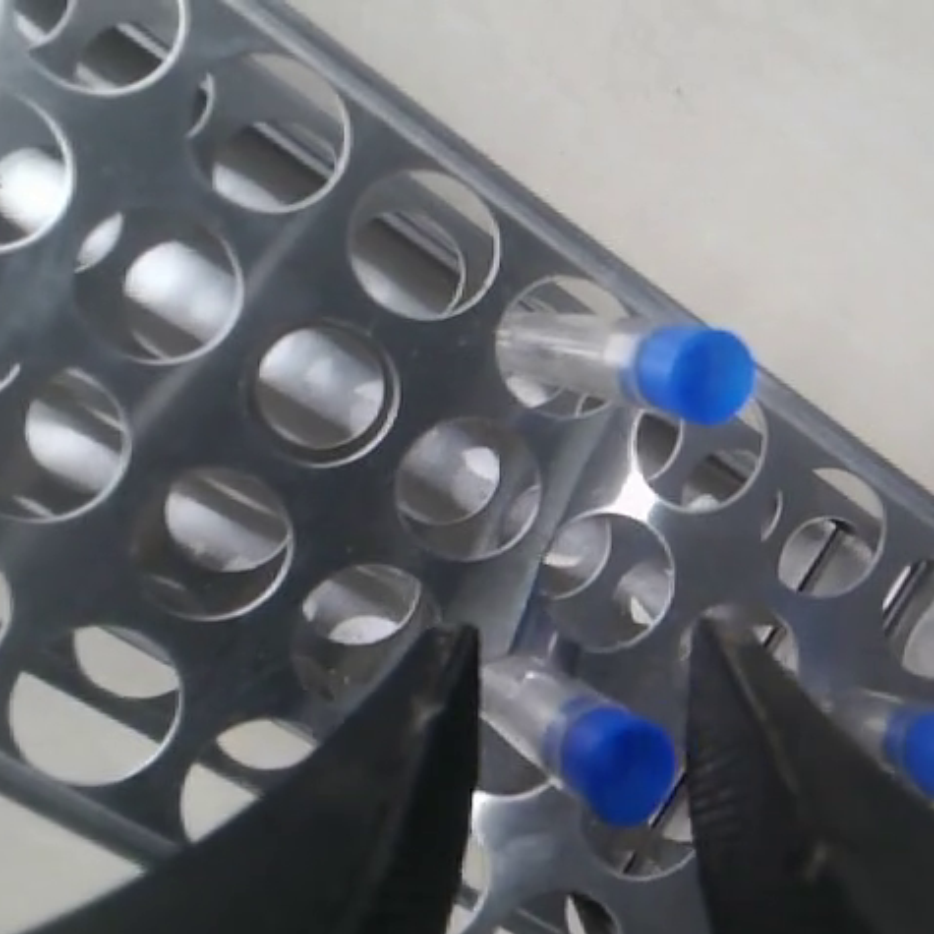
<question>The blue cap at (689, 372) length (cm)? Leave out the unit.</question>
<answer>1.5</answer>
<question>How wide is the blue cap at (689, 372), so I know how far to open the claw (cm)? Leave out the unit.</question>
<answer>1.1</answer>
